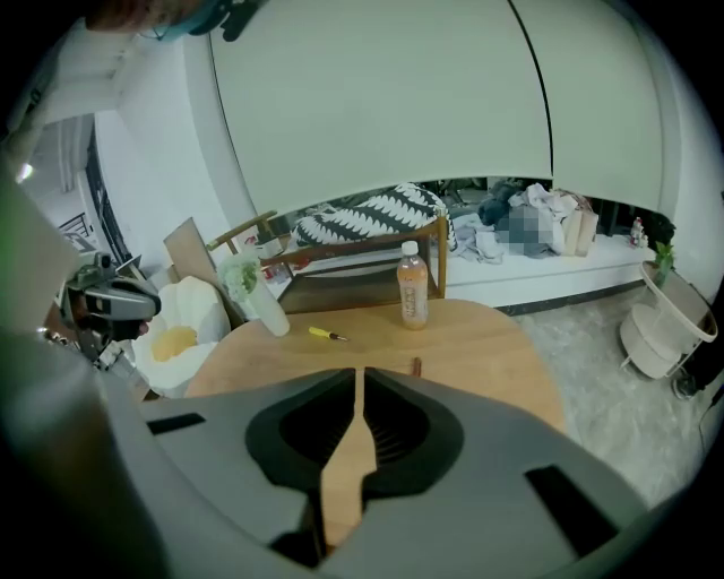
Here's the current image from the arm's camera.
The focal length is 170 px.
(1) So is the screwdriver at x=329, y=335 further from the camera than 1 m, would you say?
Solution: No.
(2) Tell me how far it is between the screwdriver at x=329, y=335 and point x=319, y=338.
Solution: About 0.040 m.
(3) Nearer to camera: point x=434, y=213, or point x=500, y=164?
Solution: Point x=434, y=213.
(4) How far away does point x=355, y=231 sit from the point where this was shot?
Solution: About 0.376 m.
